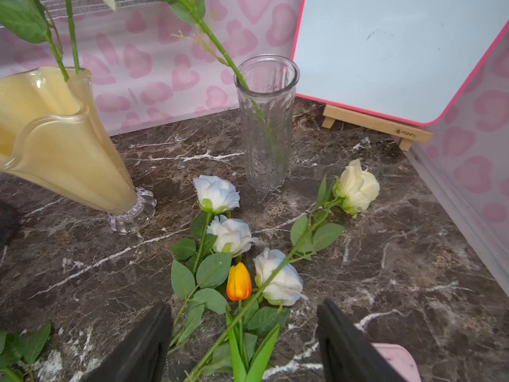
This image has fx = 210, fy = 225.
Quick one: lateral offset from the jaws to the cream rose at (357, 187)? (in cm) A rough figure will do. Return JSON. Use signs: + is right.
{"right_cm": 18}
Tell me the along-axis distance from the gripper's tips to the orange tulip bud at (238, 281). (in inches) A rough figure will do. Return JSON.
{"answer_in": 6}
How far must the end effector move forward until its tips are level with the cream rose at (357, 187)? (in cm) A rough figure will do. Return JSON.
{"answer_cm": 23}
